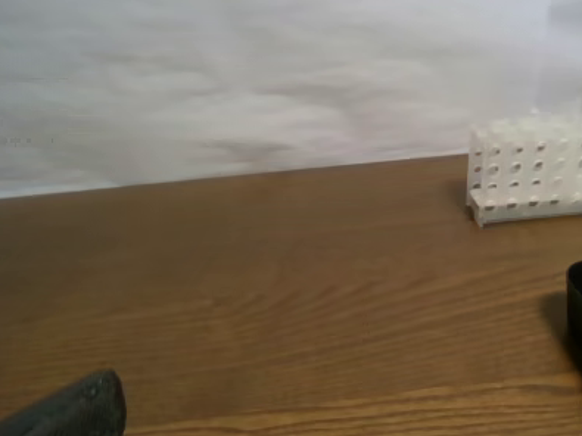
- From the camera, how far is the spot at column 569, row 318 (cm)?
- 31.7 centimetres
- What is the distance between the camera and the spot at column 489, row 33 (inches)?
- 21.6 inches
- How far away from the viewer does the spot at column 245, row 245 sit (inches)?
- 19.4 inches
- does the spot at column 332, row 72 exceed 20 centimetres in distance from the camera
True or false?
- true
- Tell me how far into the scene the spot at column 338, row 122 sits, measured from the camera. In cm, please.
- 61.1 centimetres
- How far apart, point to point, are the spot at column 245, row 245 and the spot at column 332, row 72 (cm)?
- 24.1 centimetres
